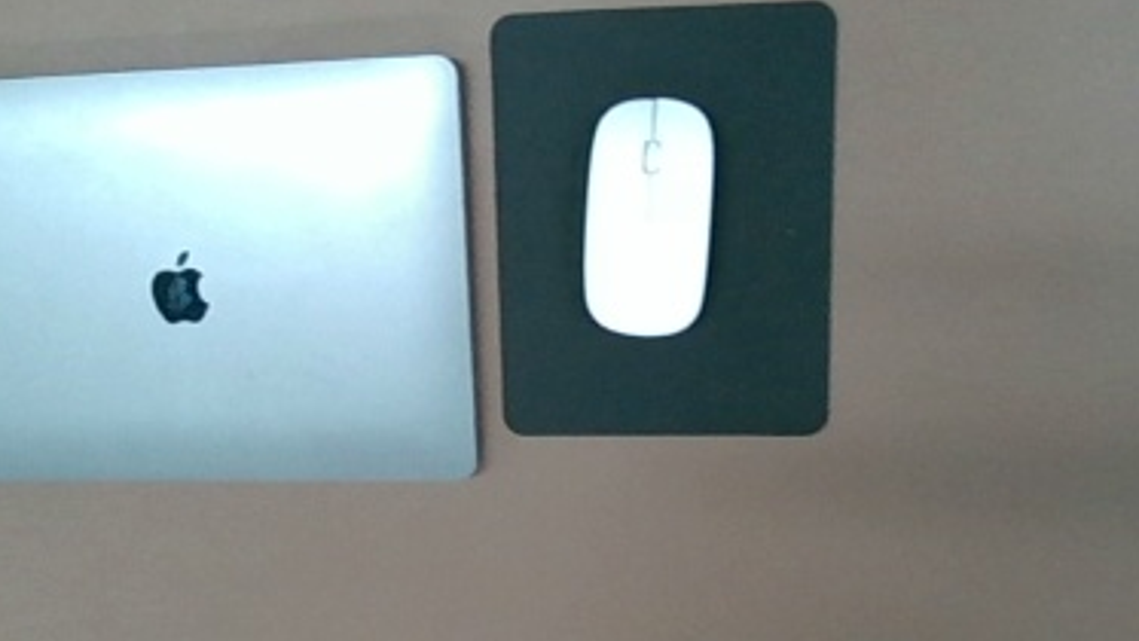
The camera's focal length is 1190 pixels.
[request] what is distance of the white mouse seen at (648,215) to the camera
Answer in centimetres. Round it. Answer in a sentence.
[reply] From the viewpoint of this photo, the white mouse seen at (648,215) is 56 centimetres away.
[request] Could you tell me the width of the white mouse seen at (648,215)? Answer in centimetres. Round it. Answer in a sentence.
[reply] The breadth of the white mouse seen at (648,215) is about 6 centimetres.
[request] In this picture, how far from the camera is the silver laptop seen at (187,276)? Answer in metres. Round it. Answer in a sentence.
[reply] The camera sees the silver laptop seen at (187,276) at a depth of 0.61 metres.
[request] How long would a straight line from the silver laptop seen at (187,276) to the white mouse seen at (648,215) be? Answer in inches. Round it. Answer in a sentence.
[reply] The straight-line distance between the silver laptop seen at (187,276) and the white mouse seen at (648,215) is 9 inches.
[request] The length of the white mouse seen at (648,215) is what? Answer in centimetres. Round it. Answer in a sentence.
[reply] The true length of the white mouse seen at (648,215), not its pixel size, is 11 centimetres.
